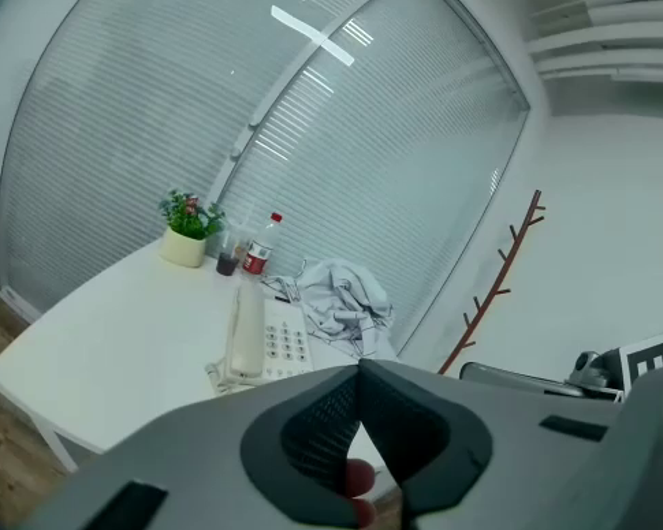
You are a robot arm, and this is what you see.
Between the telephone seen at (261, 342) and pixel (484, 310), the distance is 95 cm.
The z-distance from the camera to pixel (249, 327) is 33 cm.
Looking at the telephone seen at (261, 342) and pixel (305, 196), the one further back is pixel (305, 196).
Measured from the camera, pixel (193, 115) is 50 cm away.
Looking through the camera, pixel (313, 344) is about 49 cm away.
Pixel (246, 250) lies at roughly 60 cm from the camera.
